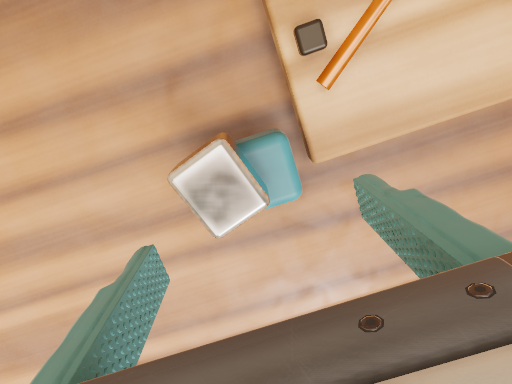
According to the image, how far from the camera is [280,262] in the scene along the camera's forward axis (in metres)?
0.282

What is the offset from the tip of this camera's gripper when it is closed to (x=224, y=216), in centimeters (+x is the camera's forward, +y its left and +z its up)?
(1.3, 2.0, 0.7)

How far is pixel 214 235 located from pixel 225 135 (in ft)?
0.195

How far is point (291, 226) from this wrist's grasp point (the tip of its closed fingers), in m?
0.093

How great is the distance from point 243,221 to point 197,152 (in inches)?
1.88

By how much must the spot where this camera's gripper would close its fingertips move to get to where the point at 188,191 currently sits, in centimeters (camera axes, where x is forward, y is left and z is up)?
(0.8, 3.9, 2.1)

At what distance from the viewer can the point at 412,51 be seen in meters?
0.219

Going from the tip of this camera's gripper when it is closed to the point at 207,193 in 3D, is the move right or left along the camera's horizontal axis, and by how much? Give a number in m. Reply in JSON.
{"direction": "left", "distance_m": 0.029}

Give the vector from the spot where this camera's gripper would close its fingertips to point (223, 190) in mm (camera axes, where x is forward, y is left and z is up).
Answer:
(9, 20, 22)

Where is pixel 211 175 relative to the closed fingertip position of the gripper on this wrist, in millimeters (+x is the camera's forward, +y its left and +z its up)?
(6, 26, 30)

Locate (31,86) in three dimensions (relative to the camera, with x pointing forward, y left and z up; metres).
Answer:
(0.237, 0.156, 0.073)

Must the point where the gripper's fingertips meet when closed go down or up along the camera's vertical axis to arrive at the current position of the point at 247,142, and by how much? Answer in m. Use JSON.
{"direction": "up", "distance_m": 0.054}

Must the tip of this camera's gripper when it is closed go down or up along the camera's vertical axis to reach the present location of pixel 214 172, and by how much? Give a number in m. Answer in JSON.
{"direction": "up", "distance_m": 0.032}

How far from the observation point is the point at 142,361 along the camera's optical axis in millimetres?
306

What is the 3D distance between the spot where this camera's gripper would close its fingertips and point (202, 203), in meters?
0.037

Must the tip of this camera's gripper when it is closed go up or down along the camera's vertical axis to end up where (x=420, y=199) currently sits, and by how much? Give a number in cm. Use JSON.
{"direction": "up", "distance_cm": 1.8}

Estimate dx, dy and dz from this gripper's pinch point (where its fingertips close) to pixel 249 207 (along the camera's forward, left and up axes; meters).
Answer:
(0.012, 0.005, 0.012)

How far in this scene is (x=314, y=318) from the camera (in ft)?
0.230

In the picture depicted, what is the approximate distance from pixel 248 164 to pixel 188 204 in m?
0.043

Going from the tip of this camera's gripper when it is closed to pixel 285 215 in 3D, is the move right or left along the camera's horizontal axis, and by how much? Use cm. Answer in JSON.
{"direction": "right", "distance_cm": 2.2}
